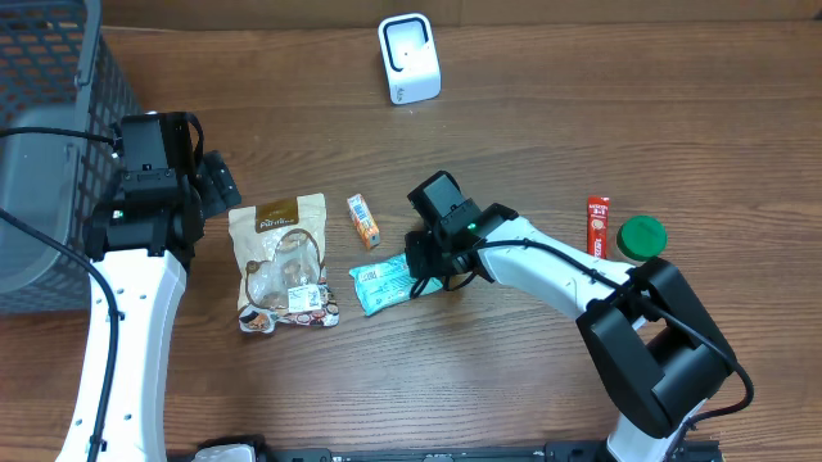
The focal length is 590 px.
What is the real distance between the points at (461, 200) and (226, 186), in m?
0.283
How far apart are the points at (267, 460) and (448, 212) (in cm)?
36.7
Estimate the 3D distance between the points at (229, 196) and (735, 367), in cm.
55.6
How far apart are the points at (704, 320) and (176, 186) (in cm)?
47.4
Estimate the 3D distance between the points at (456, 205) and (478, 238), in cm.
8.2
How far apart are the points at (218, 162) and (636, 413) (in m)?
0.523
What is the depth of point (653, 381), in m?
0.465
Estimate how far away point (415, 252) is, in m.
0.817
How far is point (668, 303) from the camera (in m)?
0.474
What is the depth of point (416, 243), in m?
0.820
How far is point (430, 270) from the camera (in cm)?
82.0
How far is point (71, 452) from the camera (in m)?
0.396
